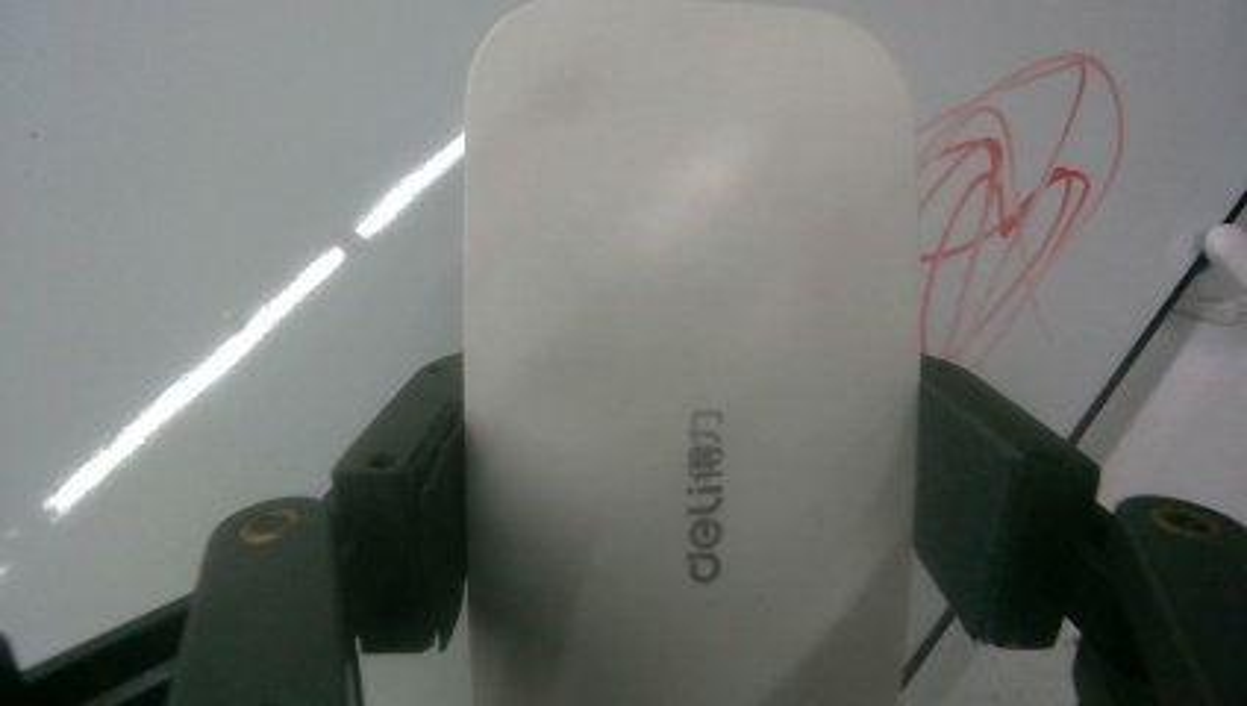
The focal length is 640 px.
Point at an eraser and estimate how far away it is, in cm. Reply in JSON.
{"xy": [692, 366], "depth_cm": 8.3}
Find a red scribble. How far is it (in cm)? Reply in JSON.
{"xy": [1016, 207], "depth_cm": 17.2}
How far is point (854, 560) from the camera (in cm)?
8.6
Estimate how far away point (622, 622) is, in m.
0.084
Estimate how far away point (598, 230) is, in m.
0.082
